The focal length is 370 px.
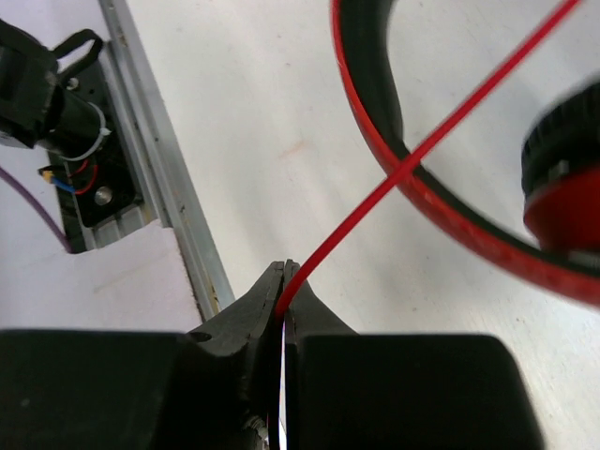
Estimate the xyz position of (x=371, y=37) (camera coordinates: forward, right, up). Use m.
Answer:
(0.130, 0.026, 0.069)

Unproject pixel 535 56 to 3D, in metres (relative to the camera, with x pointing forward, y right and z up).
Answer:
(0.295, 0.191, 0.141)

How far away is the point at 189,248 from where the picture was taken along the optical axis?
0.35 metres

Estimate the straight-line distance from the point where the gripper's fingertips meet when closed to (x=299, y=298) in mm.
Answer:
47

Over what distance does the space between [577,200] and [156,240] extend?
1.103 feet

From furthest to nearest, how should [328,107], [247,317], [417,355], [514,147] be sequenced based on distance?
[328,107], [514,147], [247,317], [417,355]

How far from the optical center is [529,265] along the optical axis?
0.10m

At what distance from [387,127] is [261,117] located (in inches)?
9.86

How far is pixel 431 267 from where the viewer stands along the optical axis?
0.29 meters

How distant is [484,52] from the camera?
30.6 centimetres

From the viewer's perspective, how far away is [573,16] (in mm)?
293

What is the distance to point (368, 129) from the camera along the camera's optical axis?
122 millimetres

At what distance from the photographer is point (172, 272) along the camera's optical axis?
34.4cm

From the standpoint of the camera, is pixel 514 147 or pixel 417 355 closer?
pixel 417 355

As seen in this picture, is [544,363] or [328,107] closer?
[544,363]

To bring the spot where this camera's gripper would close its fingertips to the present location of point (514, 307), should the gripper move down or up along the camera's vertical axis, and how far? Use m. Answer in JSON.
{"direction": "down", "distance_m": 0.039}

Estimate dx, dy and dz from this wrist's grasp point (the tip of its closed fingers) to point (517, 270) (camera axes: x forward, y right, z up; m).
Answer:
(-0.042, 0.070, 0.005)

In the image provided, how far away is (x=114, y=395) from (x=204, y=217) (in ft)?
1.08

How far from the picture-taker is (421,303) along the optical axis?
283 millimetres

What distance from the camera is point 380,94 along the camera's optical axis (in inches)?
4.94

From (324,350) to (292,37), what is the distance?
38.4cm

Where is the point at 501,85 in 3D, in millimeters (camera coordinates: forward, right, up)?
(297, 164, 119)

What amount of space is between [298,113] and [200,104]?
4.23 inches

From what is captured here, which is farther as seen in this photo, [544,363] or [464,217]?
[544,363]

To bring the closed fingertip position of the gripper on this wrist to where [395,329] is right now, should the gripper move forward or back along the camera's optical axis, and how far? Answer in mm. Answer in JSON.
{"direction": "forward", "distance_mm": 135}

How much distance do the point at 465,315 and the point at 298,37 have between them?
29.5cm

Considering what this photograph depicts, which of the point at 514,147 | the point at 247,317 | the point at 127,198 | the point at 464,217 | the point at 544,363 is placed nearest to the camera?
the point at 247,317
